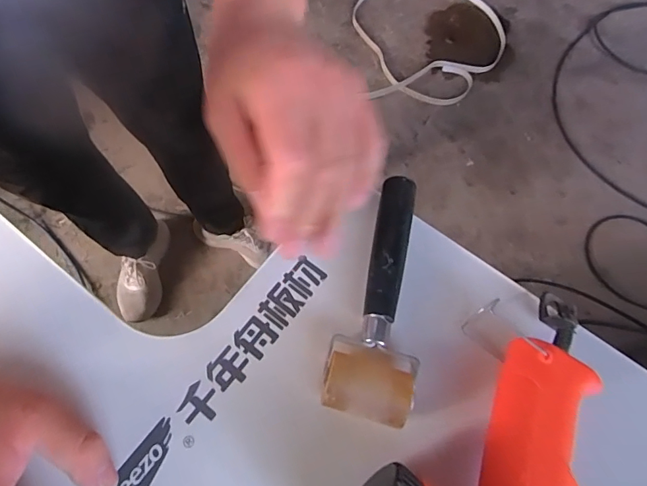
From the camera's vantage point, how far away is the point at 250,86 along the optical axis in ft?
0.741

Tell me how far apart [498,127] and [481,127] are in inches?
2.32

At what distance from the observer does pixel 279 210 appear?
229mm

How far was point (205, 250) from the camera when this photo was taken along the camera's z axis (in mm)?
1170

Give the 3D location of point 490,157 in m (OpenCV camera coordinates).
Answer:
(0.504, -0.261, 1.390)

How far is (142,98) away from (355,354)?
1.632 feet

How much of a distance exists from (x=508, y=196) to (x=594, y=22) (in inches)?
31.96

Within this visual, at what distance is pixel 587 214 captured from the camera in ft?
4.540

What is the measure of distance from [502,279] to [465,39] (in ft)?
4.736

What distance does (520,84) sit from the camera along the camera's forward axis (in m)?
1.493

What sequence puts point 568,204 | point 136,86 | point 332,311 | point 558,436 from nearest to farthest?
1. point 558,436
2. point 332,311
3. point 136,86
4. point 568,204

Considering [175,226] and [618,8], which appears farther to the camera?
[618,8]

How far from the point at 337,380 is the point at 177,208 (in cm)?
102.9

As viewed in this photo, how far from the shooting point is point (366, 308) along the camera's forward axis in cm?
29.9

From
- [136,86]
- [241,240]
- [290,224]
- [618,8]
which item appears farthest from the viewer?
[618,8]

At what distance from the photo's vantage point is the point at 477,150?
4.489 ft

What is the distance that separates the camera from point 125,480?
0.261 meters

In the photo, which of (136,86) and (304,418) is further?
(136,86)

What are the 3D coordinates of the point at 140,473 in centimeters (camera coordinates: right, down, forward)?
(-11.4, 14.3, 26.3)

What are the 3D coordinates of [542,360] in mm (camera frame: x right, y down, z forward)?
(132, 72, 280)

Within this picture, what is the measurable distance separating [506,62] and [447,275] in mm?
1434

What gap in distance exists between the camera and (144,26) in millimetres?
545

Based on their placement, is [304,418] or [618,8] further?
[618,8]
